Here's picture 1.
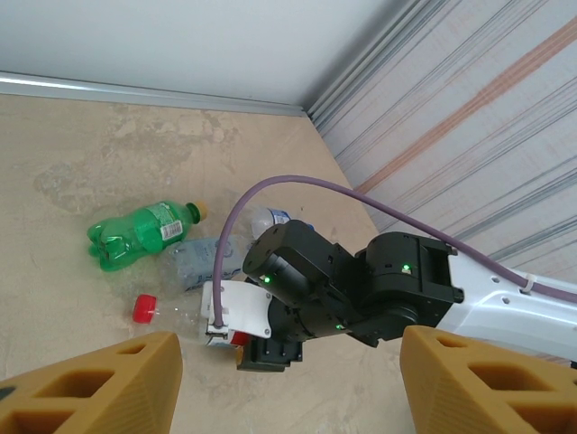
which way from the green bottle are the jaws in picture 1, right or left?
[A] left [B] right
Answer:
B
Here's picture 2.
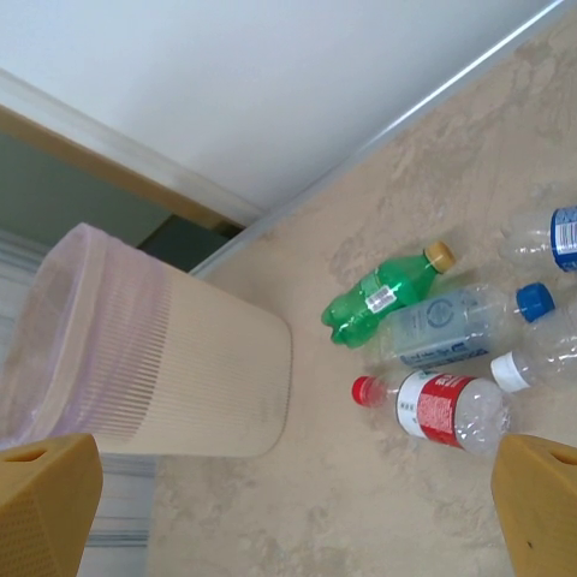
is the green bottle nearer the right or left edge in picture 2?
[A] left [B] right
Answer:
B
